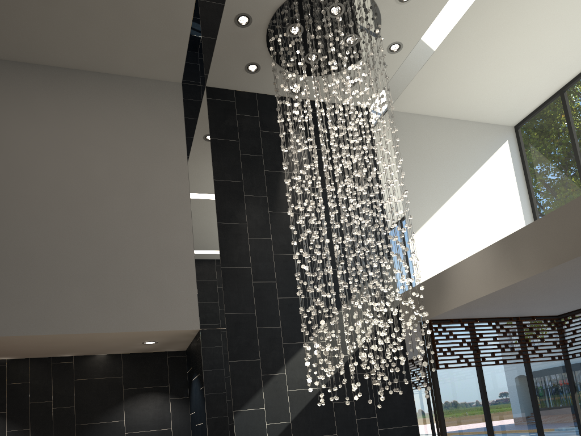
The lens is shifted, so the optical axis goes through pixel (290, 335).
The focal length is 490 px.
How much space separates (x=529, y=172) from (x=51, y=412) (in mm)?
7662

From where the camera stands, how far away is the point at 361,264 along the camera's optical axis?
20.9ft

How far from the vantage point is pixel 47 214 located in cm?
523

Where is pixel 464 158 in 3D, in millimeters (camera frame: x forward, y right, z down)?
(7339, 2617, -2661)

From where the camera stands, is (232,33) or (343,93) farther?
(343,93)

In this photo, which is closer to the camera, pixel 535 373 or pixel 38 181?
pixel 38 181

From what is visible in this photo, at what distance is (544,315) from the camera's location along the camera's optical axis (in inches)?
277

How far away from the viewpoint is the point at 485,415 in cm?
644

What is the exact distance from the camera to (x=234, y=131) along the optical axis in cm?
617

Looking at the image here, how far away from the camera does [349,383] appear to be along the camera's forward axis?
5.95 m

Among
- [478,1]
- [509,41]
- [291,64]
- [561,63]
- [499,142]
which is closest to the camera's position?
[291,64]

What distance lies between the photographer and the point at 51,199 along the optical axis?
17.3 feet

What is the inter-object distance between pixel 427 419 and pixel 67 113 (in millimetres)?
5598

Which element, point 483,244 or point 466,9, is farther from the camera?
point 483,244

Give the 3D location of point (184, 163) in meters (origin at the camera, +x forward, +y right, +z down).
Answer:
(5.86, -1.27, -2.06)

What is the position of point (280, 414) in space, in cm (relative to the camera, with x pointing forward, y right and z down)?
(559, -11, 90)

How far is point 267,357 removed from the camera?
568cm

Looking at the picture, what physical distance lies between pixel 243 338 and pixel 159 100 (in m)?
3.08

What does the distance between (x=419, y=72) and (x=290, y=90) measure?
5.86 feet

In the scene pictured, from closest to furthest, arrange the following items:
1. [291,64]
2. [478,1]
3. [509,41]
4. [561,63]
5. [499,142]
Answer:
[291,64]
[478,1]
[509,41]
[561,63]
[499,142]

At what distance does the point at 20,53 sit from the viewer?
5.37 metres

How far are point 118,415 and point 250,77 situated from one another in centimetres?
457

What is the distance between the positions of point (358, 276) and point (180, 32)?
342 cm
